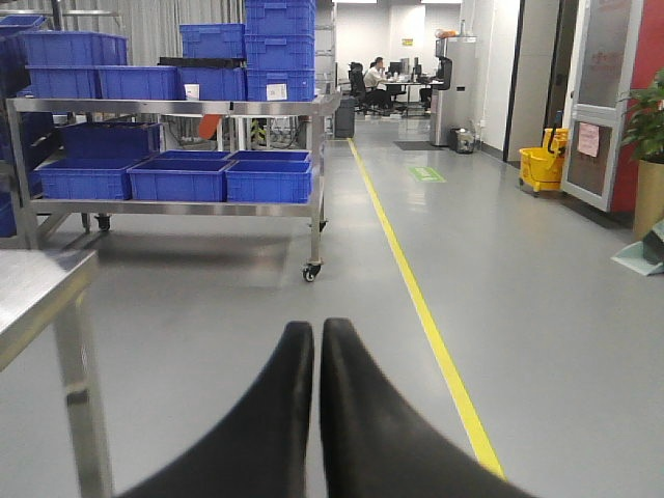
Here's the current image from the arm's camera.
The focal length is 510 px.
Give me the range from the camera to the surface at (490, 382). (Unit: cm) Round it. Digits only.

176

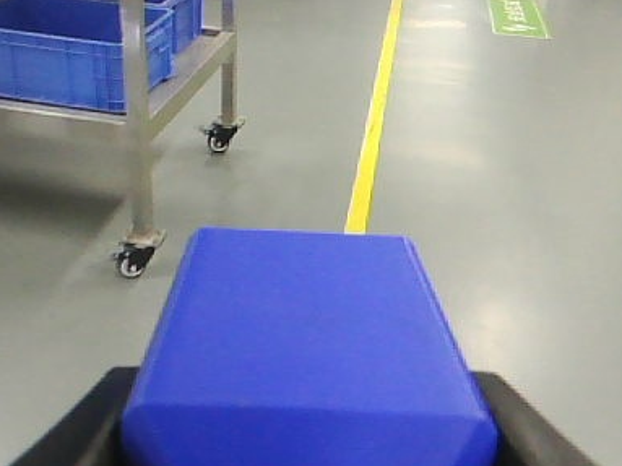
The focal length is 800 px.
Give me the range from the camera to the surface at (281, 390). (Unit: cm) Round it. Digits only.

10

